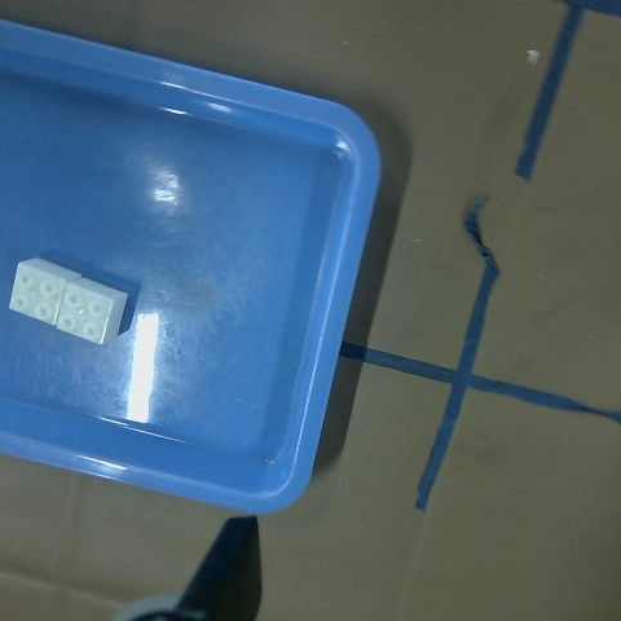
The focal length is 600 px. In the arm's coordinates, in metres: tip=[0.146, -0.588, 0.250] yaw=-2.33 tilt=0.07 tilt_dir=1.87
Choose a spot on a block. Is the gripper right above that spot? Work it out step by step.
Block: pixel (39, 283)
Going straight down, the gripper lands at: (426, 335)
Offset right in the image ≈ -0.248 m
Offset up in the image ≈ 0.040 m
Image right, in the arm's axes = (cos(yaw), sin(yaw)) = (cos(-2.33), sin(-2.33)) = (-0.688, -0.725)
Image up, in the arm's axes = (-sin(yaw), cos(yaw)) = (0.725, -0.688)
Move = offset right × image right + offset up × image up = -0.248 × (-0.688, -0.725) + 0.040 × (0.725, -0.688) = (0.200, 0.152) m
Goal = tip + move = (0.146, -0.588) + (0.200, 0.152) = (0.346, -0.436) m
Distance to move = √(0.200² + 0.152²) = 0.251 m
Lined up (within 0.02 m)? 0.251 ≥ 0.02, so no
